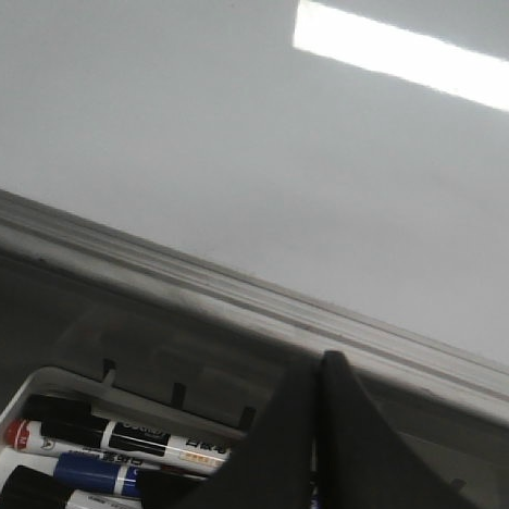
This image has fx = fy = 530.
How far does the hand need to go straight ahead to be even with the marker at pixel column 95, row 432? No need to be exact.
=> 0.13 meters.
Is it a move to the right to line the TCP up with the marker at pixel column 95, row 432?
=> No.
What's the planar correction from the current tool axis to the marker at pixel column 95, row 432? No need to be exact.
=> 0.12 meters left / 0.12 meters down.
